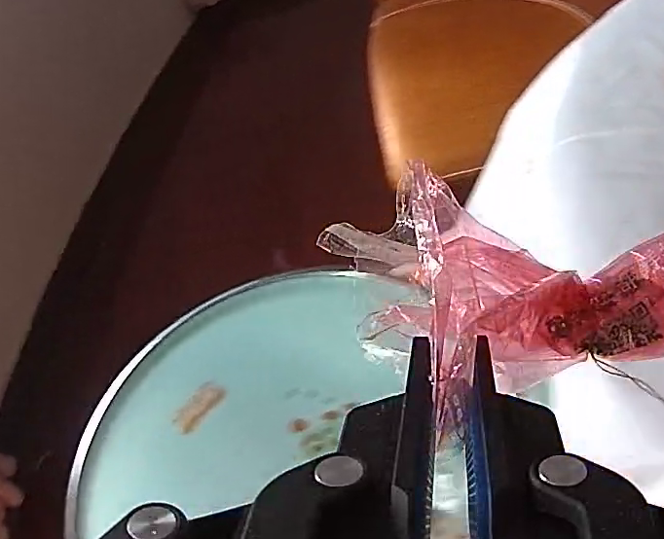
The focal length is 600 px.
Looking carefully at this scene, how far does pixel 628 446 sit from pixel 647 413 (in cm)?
1.3

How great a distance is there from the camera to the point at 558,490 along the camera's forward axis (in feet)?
0.243

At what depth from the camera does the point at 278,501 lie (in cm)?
7.8

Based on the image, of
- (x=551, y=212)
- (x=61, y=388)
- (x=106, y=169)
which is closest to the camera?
(x=551, y=212)

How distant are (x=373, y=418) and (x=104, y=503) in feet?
0.792

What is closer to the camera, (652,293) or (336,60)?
(652,293)

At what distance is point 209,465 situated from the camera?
1.173 feet

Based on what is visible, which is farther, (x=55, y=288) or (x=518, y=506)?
(x=55, y=288)

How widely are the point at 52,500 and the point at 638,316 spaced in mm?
1213

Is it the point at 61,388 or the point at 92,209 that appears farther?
the point at 92,209

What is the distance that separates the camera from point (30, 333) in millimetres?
1279

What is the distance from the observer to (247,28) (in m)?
2.411

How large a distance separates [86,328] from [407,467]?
1.465m

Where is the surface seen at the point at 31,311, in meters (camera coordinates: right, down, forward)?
(-0.721, 0.114, 1.307)

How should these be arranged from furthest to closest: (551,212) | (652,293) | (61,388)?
(61,388)
(551,212)
(652,293)

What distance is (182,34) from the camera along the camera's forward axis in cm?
226.6

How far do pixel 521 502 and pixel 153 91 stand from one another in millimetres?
2120

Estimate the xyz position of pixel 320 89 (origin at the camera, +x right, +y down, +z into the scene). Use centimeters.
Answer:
(-4.4, -55.4, 180.7)

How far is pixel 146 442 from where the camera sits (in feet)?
1.052

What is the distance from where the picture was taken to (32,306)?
131.3 cm

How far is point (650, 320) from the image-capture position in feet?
0.440

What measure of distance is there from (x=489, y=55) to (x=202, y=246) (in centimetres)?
88.0

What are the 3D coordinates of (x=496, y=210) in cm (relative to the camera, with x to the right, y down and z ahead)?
(15.4, -5.5, 55.0)
